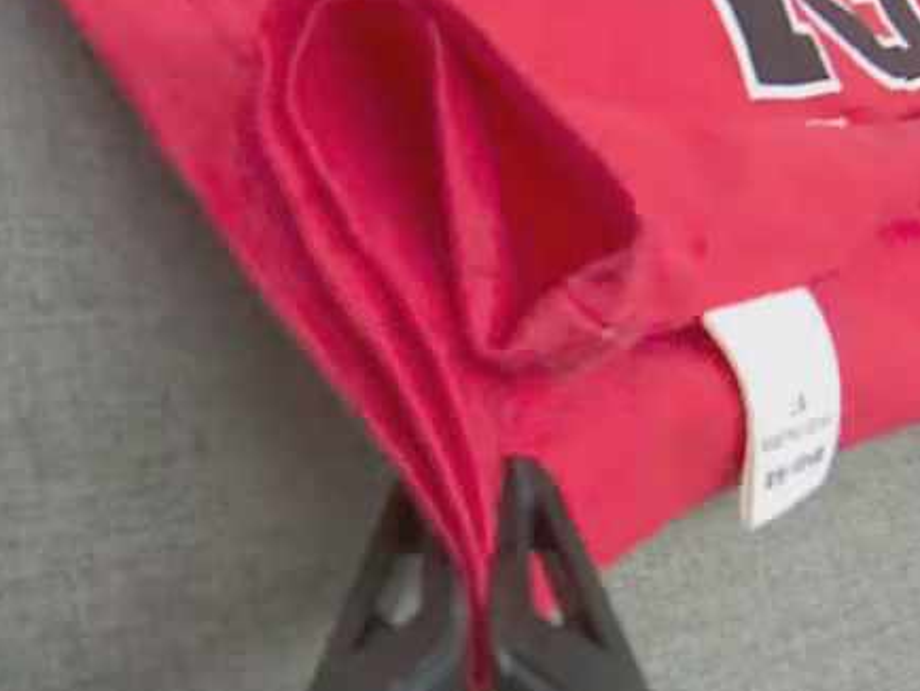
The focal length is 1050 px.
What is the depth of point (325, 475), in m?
0.126
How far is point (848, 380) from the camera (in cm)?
17.1
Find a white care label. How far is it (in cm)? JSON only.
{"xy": [768, 331], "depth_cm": 15.0}
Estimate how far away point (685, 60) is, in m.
0.189
